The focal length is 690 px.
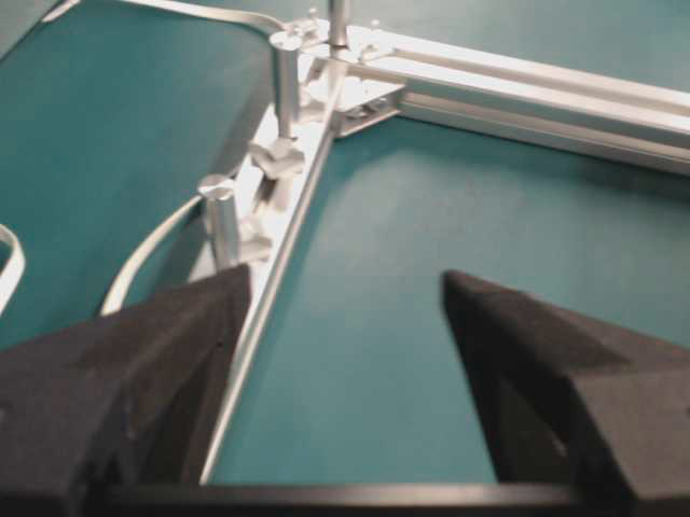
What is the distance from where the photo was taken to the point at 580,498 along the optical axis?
85 mm

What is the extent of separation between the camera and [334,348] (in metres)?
0.28

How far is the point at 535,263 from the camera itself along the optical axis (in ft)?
1.02

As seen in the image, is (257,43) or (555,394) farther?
(257,43)

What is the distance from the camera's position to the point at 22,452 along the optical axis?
0.09 meters

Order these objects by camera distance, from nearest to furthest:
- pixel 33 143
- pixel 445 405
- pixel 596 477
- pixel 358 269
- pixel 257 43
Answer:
pixel 596 477 < pixel 445 405 < pixel 358 269 < pixel 33 143 < pixel 257 43

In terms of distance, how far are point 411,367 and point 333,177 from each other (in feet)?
0.35

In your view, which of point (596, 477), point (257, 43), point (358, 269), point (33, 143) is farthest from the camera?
point (257, 43)

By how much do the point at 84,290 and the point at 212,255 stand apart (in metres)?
0.07

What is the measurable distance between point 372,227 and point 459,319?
0.17 m

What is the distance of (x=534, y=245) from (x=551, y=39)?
0.15 m

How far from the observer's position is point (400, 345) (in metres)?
0.28

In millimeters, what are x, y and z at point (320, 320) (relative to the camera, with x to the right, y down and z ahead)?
(-5, 28, 290)

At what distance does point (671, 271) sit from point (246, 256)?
19.4cm

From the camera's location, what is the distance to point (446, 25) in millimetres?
408

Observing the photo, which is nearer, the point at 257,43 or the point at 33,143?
the point at 33,143

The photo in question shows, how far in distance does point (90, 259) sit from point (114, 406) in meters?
0.23

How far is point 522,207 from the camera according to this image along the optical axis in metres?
0.33

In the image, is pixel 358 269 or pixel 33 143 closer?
pixel 358 269

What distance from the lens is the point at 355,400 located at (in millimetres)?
270

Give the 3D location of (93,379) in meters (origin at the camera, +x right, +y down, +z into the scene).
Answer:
(-0.032, 0.017, 0.091)

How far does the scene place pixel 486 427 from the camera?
13.5 centimetres

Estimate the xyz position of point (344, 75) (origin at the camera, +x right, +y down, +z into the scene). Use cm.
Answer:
(0.6, -8.8, 33.8)
